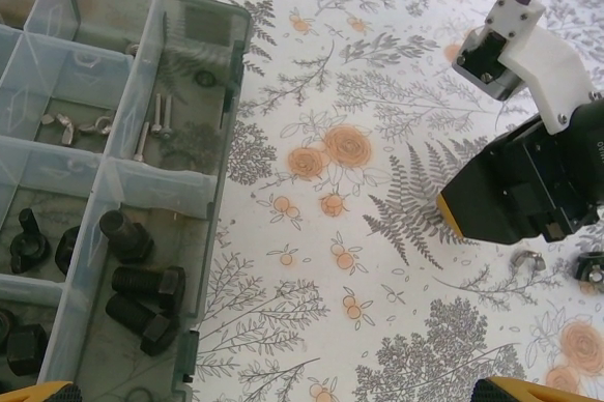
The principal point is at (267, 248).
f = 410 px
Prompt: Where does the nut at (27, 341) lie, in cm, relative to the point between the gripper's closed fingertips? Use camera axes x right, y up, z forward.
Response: (-12.6, -1.3, 11.6)

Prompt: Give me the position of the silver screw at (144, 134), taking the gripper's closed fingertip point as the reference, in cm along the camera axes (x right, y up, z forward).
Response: (-8.9, 11.6, 19.4)

